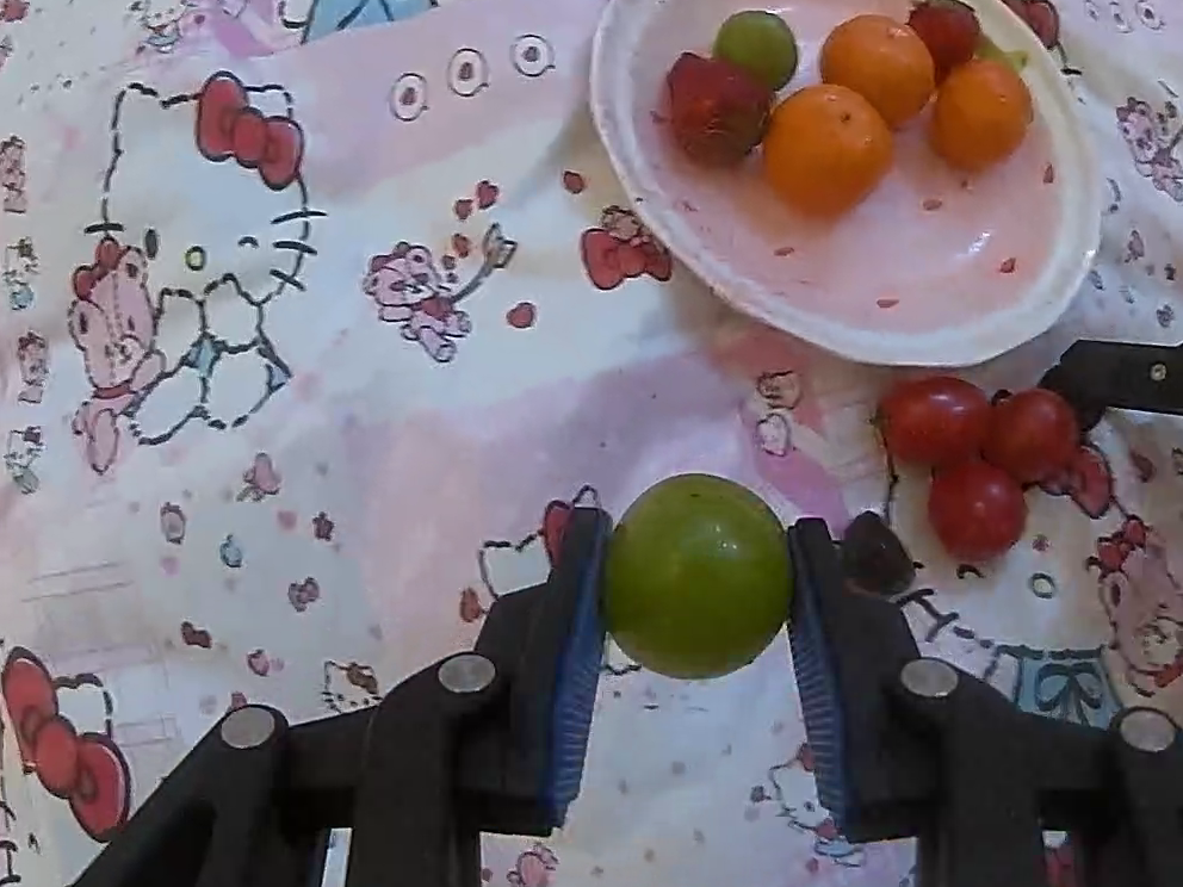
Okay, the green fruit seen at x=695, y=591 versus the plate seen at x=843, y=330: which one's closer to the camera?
the green fruit
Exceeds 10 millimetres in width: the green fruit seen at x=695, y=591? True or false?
true
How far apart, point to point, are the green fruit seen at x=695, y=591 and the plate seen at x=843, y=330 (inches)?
5.2 inches
